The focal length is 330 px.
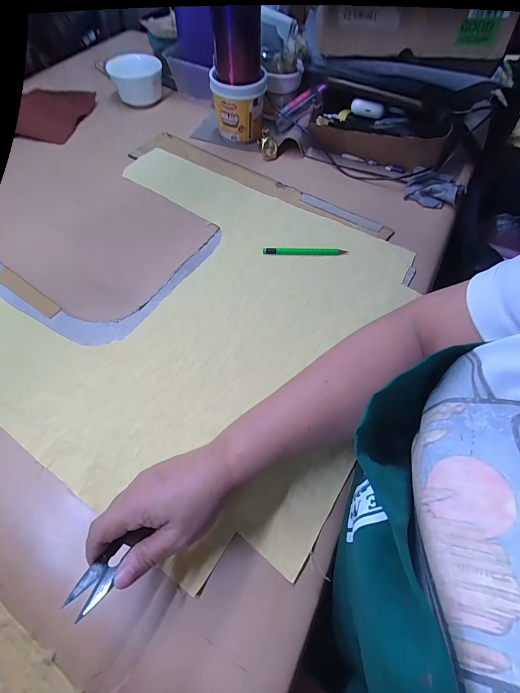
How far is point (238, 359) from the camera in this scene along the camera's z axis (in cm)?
37.6

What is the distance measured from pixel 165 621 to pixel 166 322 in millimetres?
284

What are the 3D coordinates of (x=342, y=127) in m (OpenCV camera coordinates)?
(0.131, -0.347, 0.516)

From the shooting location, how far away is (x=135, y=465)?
31.7 centimetres

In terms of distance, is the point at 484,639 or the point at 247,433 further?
the point at 247,433

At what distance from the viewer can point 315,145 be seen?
1.825 feet

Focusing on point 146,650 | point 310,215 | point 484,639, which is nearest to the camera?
point 484,639

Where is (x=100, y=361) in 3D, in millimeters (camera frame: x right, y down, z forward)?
(-179, 17, 366)

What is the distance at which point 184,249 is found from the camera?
45.9cm

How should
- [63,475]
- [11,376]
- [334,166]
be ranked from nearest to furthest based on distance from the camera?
[63,475]
[11,376]
[334,166]

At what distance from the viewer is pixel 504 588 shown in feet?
0.44

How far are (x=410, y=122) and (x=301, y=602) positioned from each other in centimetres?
64.2

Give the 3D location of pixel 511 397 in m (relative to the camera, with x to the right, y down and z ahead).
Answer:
(0.125, 0.025, 0.161)

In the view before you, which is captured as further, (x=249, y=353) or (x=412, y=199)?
(x=412, y=199)

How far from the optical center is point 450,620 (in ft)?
0.46

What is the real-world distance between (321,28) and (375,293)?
446 millimetres

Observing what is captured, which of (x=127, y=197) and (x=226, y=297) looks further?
(x=127, y=197)

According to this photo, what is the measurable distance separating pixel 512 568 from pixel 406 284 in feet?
1.15

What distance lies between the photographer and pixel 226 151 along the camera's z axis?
0.58 metres

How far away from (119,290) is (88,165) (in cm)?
29.0

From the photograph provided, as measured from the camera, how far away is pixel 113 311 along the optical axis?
1.333 feet

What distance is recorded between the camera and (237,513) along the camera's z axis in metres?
0.29

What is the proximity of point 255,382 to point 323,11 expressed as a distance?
1.826 ft
